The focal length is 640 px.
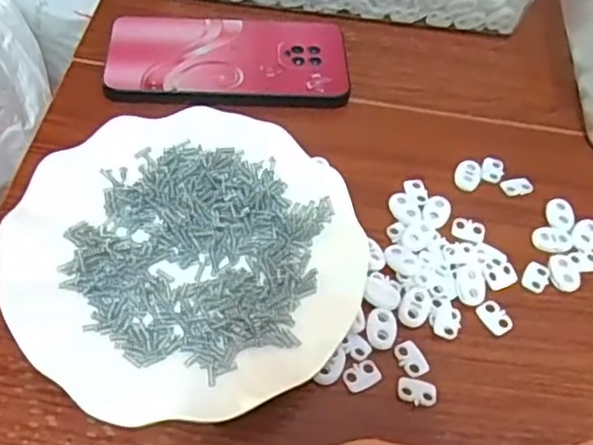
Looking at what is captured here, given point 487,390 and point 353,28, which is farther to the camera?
point 353,28

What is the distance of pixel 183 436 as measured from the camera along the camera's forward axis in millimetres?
302

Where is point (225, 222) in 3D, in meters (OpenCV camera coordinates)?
(-0.040, 0.000, 0.361)

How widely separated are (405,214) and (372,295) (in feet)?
0.195

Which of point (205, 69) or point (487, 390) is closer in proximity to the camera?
point (487, 390)

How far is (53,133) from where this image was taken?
400mm

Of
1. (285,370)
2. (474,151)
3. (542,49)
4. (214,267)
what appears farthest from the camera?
(542,49)

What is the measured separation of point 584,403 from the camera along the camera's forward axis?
0.333 m

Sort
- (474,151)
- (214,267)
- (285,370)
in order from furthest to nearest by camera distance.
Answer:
(474,151) > (214,267) > (285,370)

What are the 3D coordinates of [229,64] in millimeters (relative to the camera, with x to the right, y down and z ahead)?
(-46, -107, 435)

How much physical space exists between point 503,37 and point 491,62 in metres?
0.031

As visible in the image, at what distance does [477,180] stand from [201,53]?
7.97 inches

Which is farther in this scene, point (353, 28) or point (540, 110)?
point (353, 28)

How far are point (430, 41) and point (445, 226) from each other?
18.0 centimetres

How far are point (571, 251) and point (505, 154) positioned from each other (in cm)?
7.8

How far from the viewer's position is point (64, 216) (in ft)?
1.142

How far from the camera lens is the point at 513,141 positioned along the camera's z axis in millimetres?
433

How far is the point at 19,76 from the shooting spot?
69.6cm

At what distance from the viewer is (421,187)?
1.315 feet

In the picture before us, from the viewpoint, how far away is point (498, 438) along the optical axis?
0.318 meters

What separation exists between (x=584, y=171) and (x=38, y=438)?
0.358m

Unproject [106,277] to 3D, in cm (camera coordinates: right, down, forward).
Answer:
(-10.0, 2.9, 33.4)

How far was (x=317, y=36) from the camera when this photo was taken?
0.460 metres
